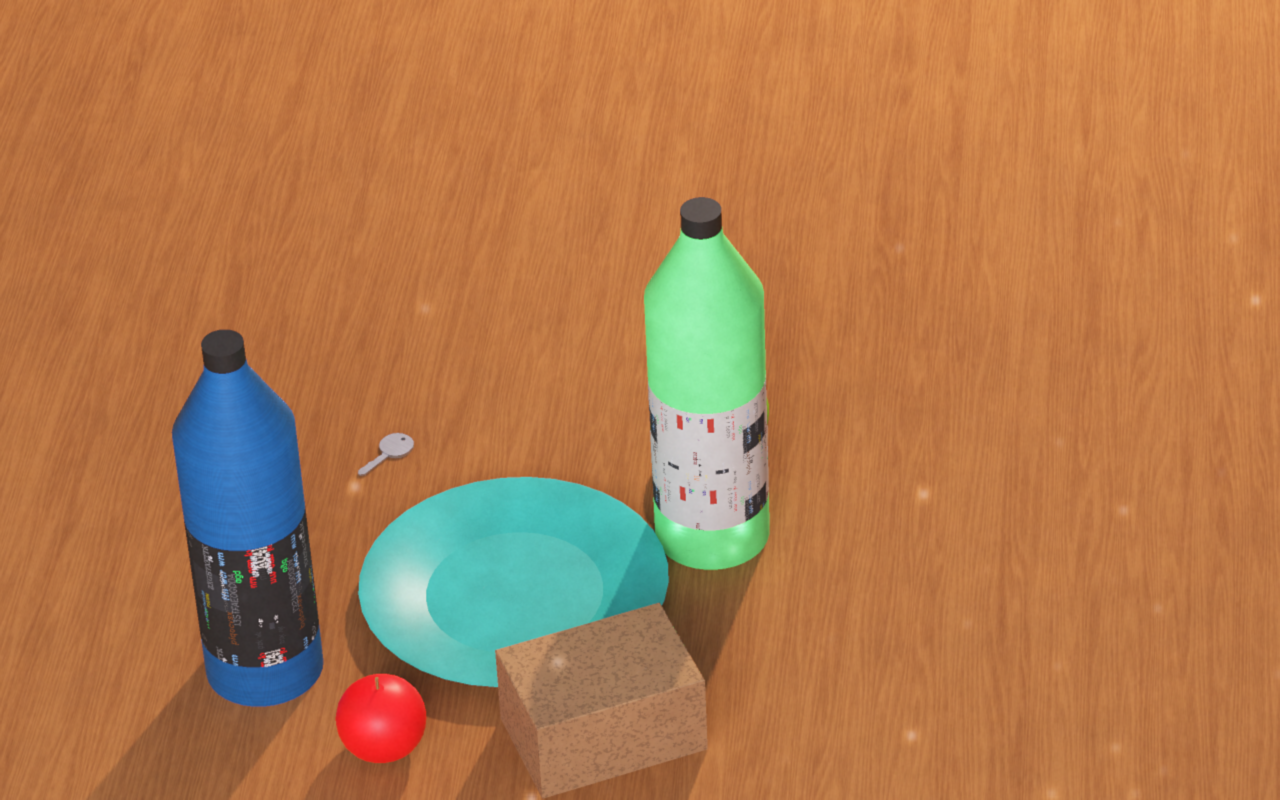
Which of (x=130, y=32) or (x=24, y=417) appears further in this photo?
(x=130, y=32)

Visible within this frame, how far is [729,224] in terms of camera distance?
354.2cm

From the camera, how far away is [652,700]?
3.01 meters

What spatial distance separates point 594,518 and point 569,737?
11.15 inches

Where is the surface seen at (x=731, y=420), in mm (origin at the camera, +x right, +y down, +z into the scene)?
(68, 15, 3123)

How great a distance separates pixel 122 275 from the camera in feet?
11.55

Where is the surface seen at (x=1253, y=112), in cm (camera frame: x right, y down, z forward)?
(52.8, -24.7, 363.4)

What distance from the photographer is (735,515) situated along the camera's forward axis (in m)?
3.18

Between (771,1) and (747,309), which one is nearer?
(747,309)

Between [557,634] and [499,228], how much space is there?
582 mm

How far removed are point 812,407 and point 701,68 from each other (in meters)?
0.47

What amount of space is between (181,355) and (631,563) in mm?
461

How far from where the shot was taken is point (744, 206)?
3560 mm

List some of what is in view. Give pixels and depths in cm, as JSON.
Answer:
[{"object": "key", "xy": [390, 450], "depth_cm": 333.1}, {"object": "plate", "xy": [504, 571], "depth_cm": 321.6}]

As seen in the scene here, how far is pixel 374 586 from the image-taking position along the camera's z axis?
10.473ft

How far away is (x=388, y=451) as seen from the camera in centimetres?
333.0

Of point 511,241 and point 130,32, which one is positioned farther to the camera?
point 130,32

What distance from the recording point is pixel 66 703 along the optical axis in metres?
3.13
